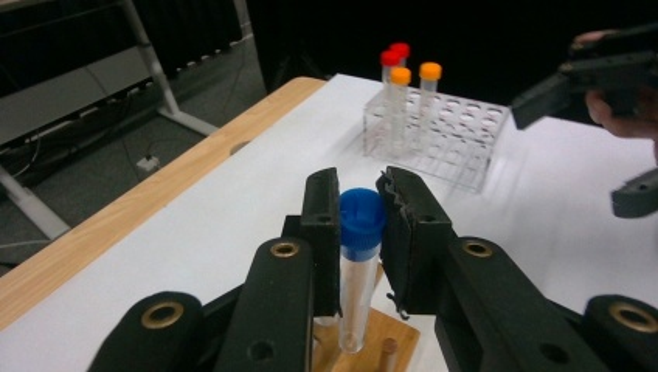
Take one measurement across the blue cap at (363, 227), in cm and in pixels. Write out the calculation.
Real size ~ 2.0 cm
Endpoints: (363, 189), (363, 259)
Size in the image = 259 - 189 = 70 px
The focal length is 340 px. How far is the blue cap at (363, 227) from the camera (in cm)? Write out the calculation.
Distance from the camera = focal length * real size / size in the image = 340 * 2.0 / 70 = 9.7 cm
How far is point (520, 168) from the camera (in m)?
0.414
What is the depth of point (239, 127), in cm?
56.8
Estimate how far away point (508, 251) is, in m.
0.328
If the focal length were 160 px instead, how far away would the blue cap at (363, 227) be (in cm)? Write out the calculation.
Distance from the camera = focal length * real size / size in the image = 160 * 2.0 / 70 = 4.6 cm
